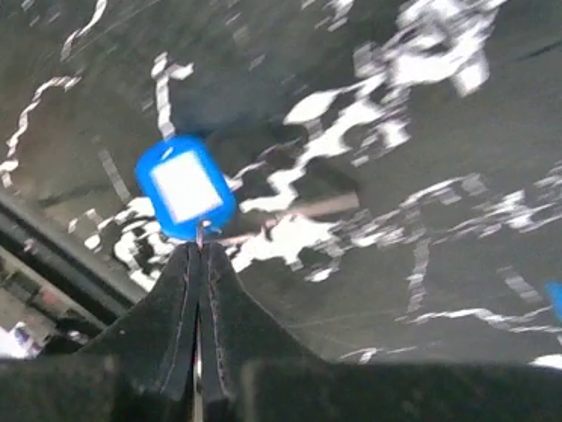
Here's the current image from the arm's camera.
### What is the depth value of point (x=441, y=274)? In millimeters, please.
193 millimeters

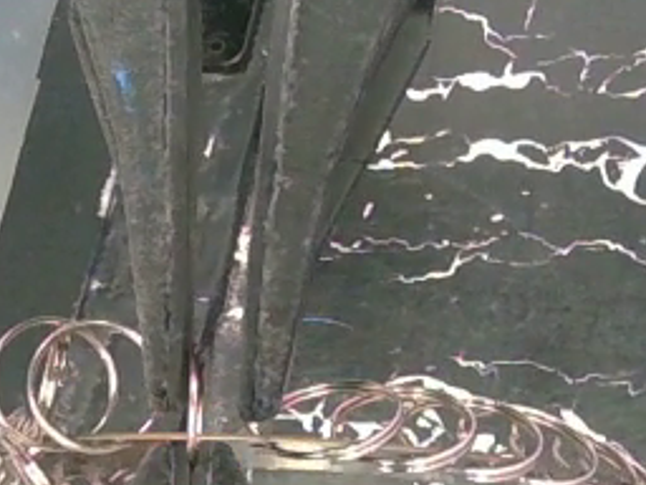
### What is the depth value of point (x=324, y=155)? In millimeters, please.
129 millimeters

